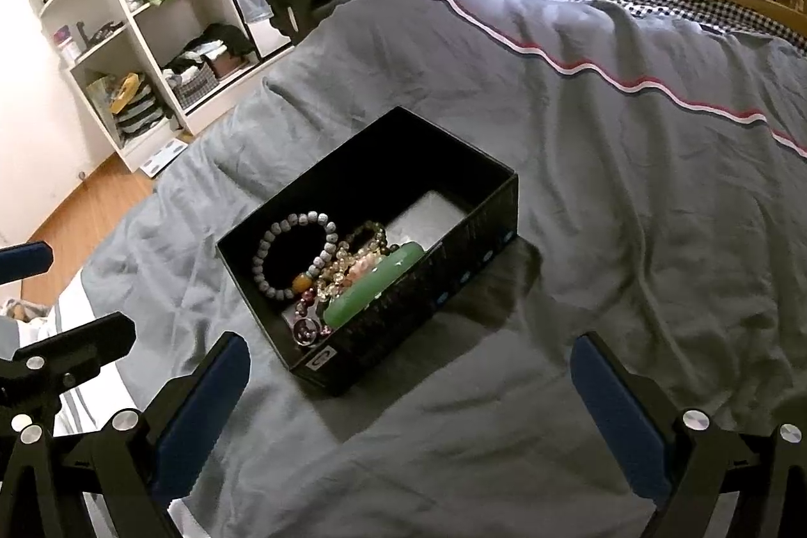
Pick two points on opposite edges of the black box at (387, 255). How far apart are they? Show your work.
True span ≈ 13.2 cm
Endpoints: (311, 167), (435, 309)
Span in pixels = √((435 - 311)² + (309 - 167)²) = 189 px
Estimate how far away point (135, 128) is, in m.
1.75
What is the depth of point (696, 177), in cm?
24.6
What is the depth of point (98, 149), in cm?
187.4
